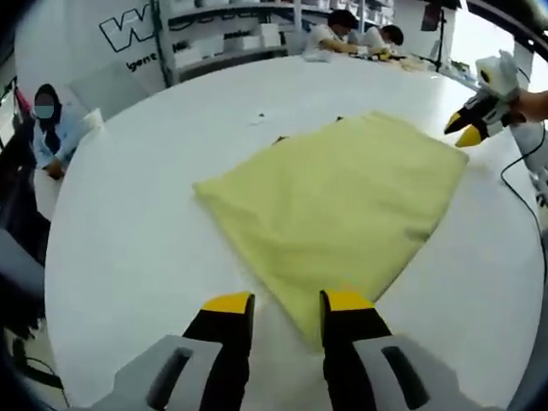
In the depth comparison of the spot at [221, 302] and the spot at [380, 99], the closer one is the spot at [221, 302].
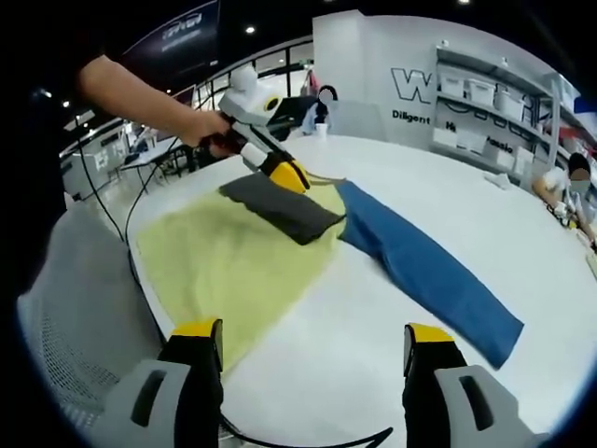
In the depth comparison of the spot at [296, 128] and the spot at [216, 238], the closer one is the spot at [216, 238].
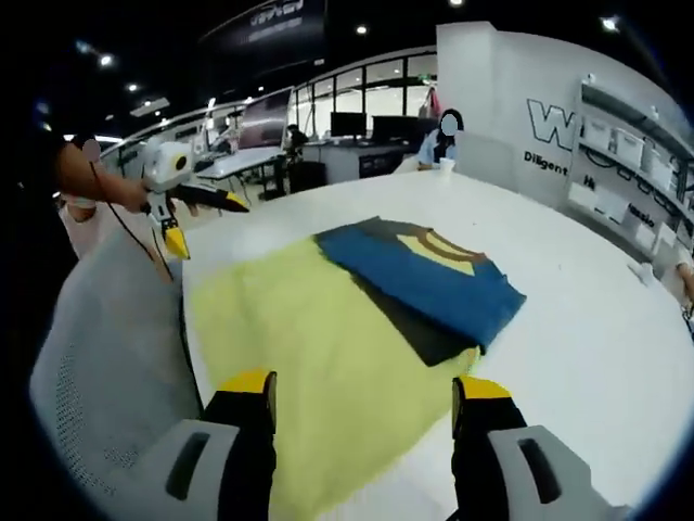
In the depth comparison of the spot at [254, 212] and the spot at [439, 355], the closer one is the spot at [439, 355].
